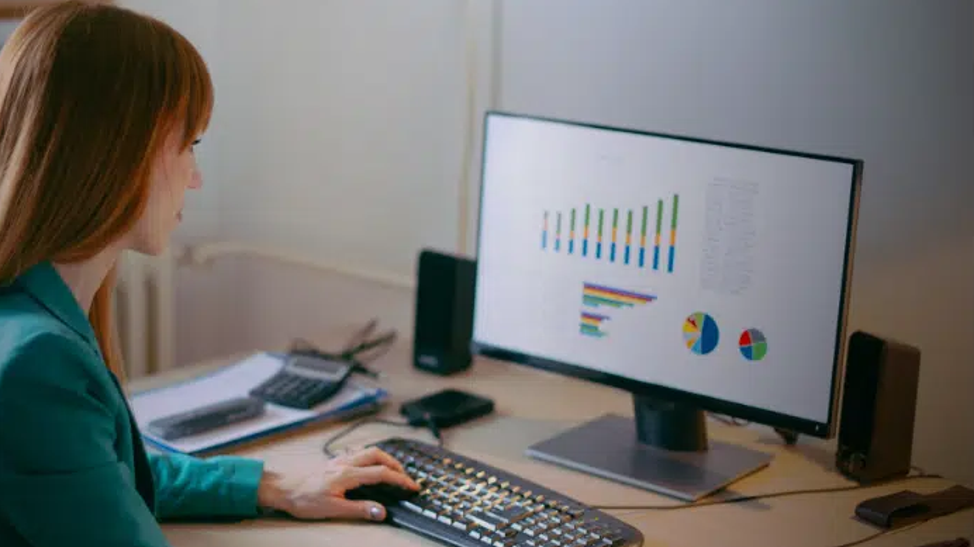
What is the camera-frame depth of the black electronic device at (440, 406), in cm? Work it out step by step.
Opposite edges: (408, 424), (491, 399)
Real size across the line of sight ≈ 12.0 cm
Apparent size = √((491 − 408)² + (424 − 399)²) = 87 px
Focal length ≈ 1390 px
Distance from the camera = focal length × real size / apparent size = 1390 × 12.0 / 87 = 191.7 cm
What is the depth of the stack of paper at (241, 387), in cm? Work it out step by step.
Opposite edges: (145, 438), (373, 382)
Real size across the line of sight ≈ 32.7 cm
Apparent size = √((373 − 145)² + (438 − 382)²) = 235 px
Distance from the camera = focal length × real size / apparent size = 1390 × 32.7 / 235 = 193.4 cm
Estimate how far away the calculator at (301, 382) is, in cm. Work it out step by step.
Opposite edges: (249, 393), (352, 369)
Real size across the line of sight ≈ 15.0 cm
Apparent size = √((352 − 249)² + (393 − 369)²) = 106 px
Distance from the camera = focal length × real size / apparent size = 1390 × 15.0 / 106 = 196.7 cm
